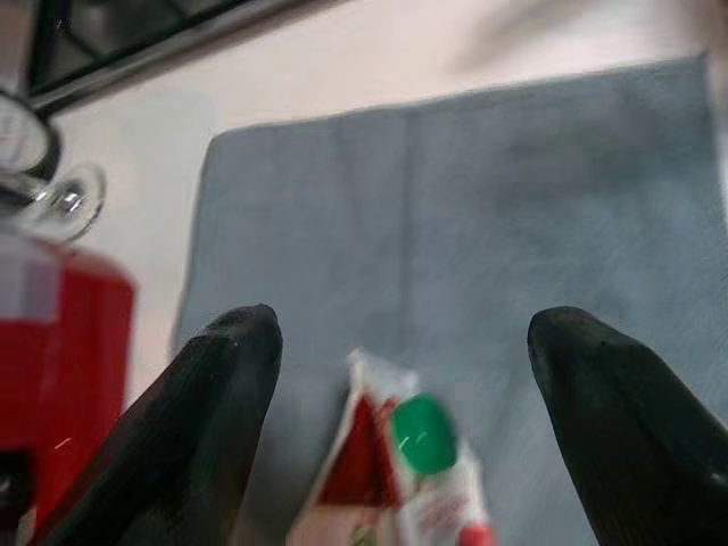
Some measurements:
Prompt: How far back from the lens is the green cap seen at [424, 435] (cm)? Digits only.
Response: 18.4

Prompt: I'd like the distance from the camera to the surface at [709, 137]. Measure in cm. Digits only.
Response: 19.4

Prompt: I'd like the distance from the camera to the surface at [449, 415]. Measure in cm. Digits only.
Response: 21.1

Prompt: Depth estimate for the surface at [378, 101], please. Measure in cm. Digits only.
Response: 26.8

Prompt: How far is the surface at [468, 148] from me, looking through this camera (cm)? Digits only.
Response: 23.7

